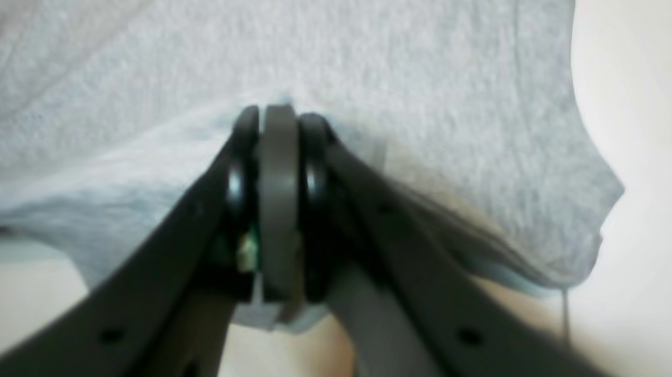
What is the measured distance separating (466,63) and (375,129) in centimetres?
4.9

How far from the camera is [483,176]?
0.669 feet

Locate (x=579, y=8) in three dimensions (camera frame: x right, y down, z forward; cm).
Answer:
(9.9, -7.4, 19.5)

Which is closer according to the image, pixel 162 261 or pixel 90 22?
pixel 162 261

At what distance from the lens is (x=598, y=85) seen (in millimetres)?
193

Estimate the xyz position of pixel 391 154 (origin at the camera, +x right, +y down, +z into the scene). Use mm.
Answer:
(25, -16, 216)

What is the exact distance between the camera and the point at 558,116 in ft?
0.647

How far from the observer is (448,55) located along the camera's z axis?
211mm

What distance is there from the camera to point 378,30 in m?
0.222

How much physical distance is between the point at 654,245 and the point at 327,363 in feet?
0.479

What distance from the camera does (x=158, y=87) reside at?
262 mm

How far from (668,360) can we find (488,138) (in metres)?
0.106

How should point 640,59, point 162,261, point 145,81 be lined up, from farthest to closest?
point 145,81 > point 640,59 > point 162,261

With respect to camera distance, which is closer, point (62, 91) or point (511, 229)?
point (511, 229)

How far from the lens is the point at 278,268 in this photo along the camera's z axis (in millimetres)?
93

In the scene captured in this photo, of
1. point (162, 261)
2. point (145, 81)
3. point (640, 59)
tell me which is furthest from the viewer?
point (145, 81)

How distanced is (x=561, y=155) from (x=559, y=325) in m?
0.069

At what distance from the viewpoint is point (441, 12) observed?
0.212m

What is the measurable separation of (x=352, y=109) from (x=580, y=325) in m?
0.132

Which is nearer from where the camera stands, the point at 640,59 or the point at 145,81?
the point at 640,59

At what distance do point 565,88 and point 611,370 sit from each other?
11.3 centimetres

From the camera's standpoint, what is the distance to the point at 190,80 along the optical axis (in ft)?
0.839

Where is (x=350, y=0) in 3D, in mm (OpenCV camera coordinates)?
(7, -94, 227)
